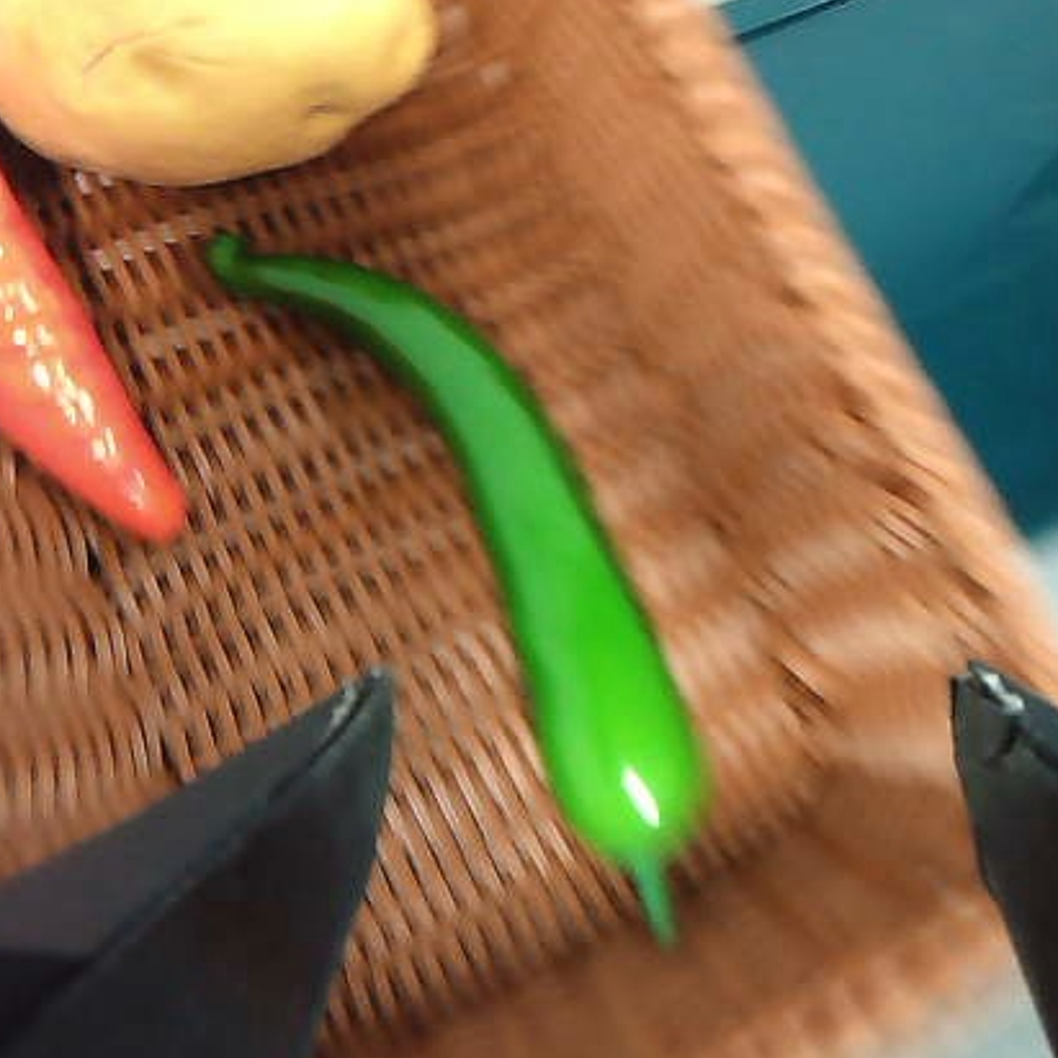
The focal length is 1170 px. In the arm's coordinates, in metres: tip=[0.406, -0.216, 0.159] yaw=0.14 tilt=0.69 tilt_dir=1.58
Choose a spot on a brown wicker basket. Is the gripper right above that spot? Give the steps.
Brown wicker basket: pixel (814, 498)
Spot straight below the gripper: (629, 768)
Offset right in the picture ≈ 0.040 m
Offset up in the picture ≈ 0.055 m
Picture right, in the arm's axes = (cos(yaw), sin(yaw)) = (cos(0.14), sin(0.14)) = (0.990, 0.140)
Picture up, in the arm's axes = (-sin(yaw), cos(yaw)) = (-0.140, 0.990)
Move = offset right × picture right + offset up × picture up = 0.040 × (0.990, 0.140) + 0.055 × (-0.140, 0.990) = (0.032, 0.060) m
Goal = tip + move = (0.406, -0.216) + (0.032, 0.060) = (0.438, -0.156) m
Length of the move = √(0.032² + 0.060²) = 0.068 m
Lined up (within 0.02 m)? 0.068 ≥ 0.02, so no
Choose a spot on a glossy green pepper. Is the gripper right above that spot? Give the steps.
Glossy green pepper: pixel (544, 531)
Spot straight below the gripper: (629, 768)
Offset right in the picture ≈ -0.017 m
Offset up in the picture ≈ 0.045 m
Picture right, in the arm's axes = (cos(yaw), sin(yaw)) = (cos(0.14), sin(0.14)) = (0.990, 0.140)
Picture up, in the arm's axes = (-sin(yaw), cos(yaw)) = (-0.140, 0.990)
Move = offset right × picture right + offset up × picture up = -0.017 × (0.990, 0.140) + 0.045 × (-0.140, 0.990) = (-0.023, 0.042) m
Goal = tip + move = (0.406, -0.216) + (-0.023, 0.042) = (0.383, -0.174) m
Length of the move = √((-0.023)² + 0.042²) = 0.048 m
Lined up (within 0.02 m)? 0.048 ≥ 0.02, so no
